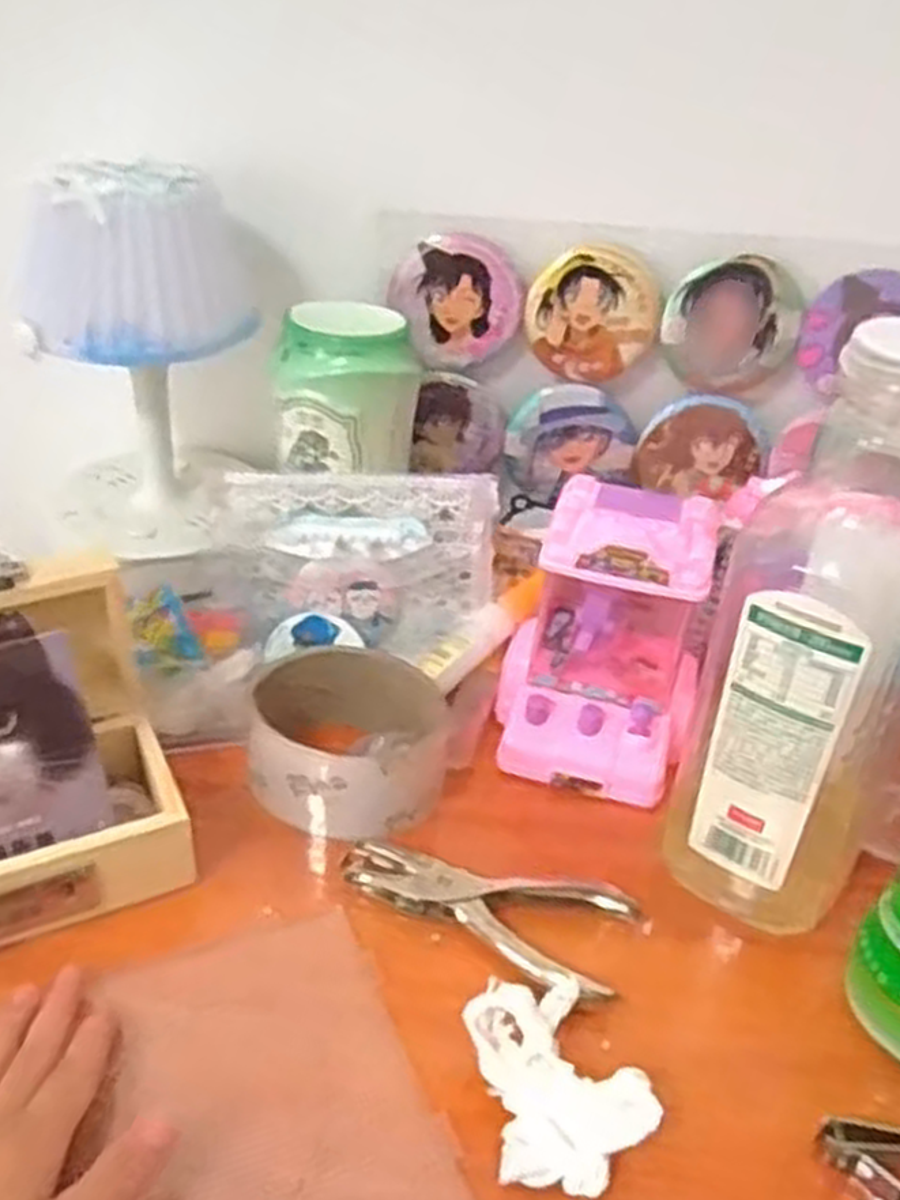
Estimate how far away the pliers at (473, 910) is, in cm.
46.2
